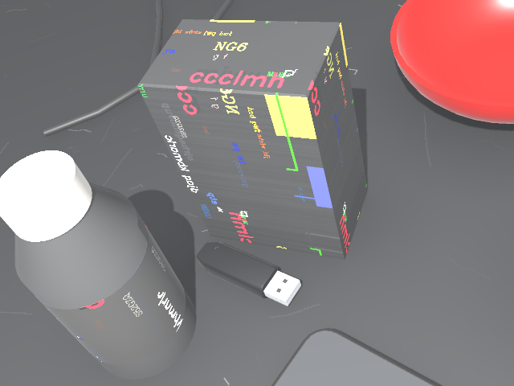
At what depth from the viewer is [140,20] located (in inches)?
18.12

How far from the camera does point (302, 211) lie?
0.867ft

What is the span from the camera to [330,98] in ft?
0.77

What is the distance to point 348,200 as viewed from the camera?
10.86 inches

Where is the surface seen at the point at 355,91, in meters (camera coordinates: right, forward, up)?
(0.056, 0.355, 0.058)

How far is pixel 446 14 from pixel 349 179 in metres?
0.14

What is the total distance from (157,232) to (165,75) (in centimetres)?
10.8

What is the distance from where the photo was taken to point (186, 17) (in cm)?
44.8

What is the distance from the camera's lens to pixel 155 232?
12.65 inches

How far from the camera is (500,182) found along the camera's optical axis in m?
0.29

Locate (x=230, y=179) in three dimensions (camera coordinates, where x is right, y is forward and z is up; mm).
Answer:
(-11, 265, 6)

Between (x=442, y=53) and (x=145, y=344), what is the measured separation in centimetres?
22.6

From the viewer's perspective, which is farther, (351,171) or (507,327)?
(351,171)

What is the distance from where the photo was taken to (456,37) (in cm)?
35.3

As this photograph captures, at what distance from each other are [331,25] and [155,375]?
0.16 metres

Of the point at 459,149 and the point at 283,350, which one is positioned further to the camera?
the point at 459,149

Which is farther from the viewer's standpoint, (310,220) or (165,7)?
(165,7)

